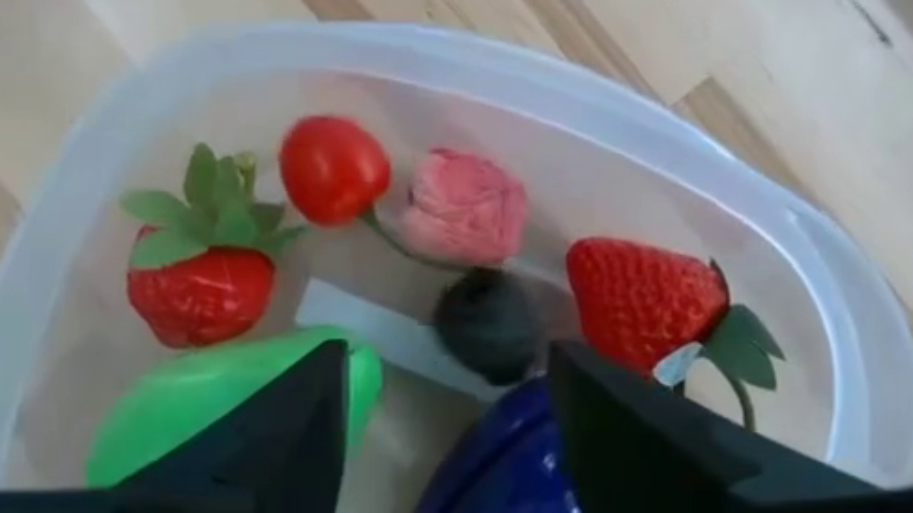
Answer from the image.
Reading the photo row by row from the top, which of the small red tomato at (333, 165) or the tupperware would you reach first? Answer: the small red tomato
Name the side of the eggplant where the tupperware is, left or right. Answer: right
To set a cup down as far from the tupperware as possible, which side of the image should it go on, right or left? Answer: left
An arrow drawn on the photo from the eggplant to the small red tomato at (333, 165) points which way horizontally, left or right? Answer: left
